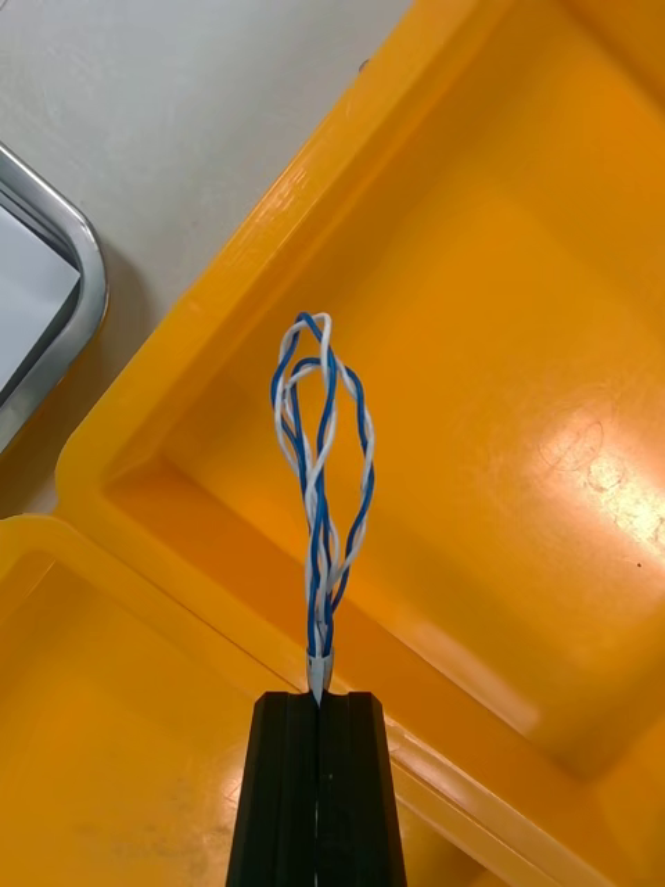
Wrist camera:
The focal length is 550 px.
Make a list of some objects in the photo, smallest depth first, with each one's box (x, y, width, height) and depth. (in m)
silver metal tray: [0, 143, 108, 310], 0.211 m
yellow plastic tray: [58, 0, 607, 886], 0.247 m
yellow plastic tray: [0, 518, 500, 369], 0.289 m

